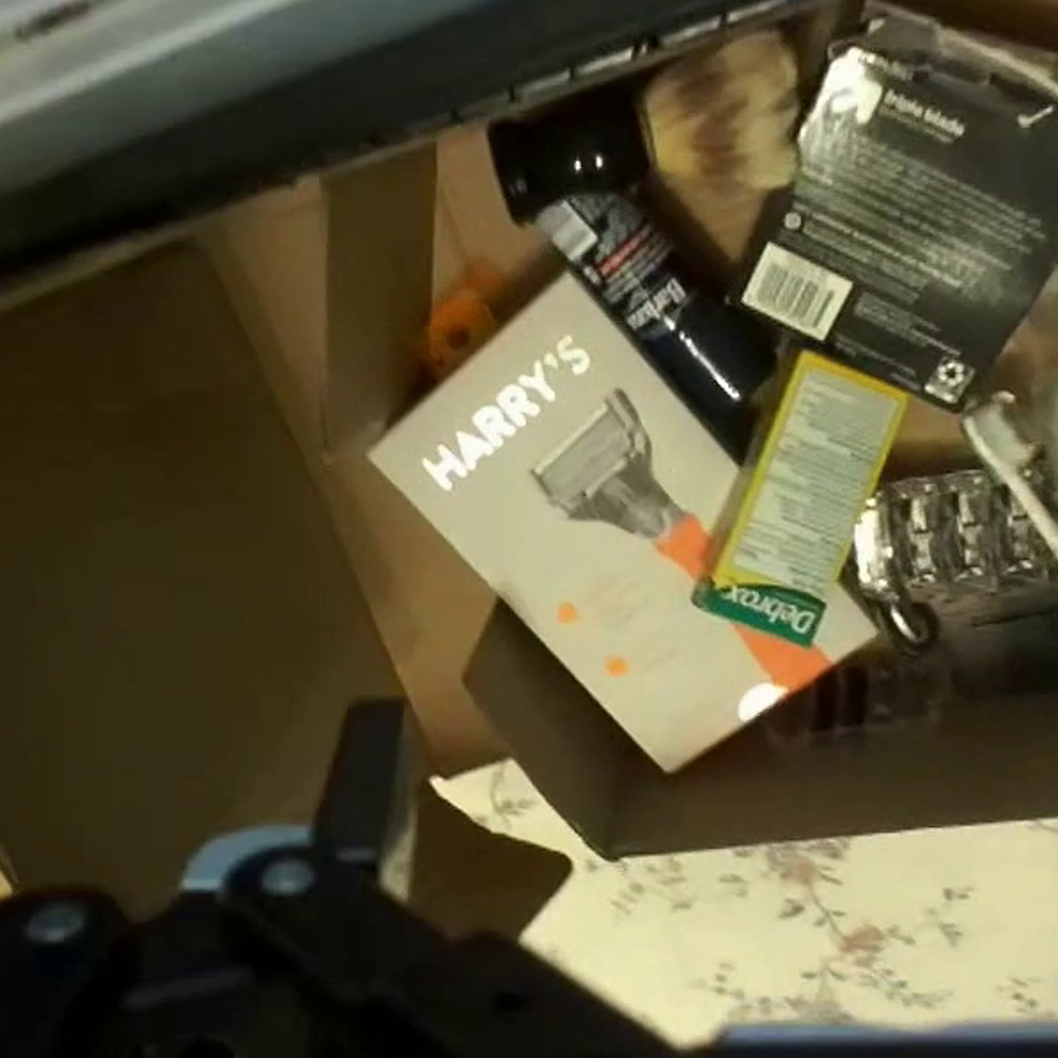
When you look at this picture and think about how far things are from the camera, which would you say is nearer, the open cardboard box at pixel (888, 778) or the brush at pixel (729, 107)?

the brush

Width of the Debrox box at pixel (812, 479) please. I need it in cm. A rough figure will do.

roughly 5 cm

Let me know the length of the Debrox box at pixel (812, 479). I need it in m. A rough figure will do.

roughly 0.10 m

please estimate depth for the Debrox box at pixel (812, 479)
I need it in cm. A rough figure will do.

roughly 48 cm

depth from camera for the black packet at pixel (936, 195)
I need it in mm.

roughly 432 mm

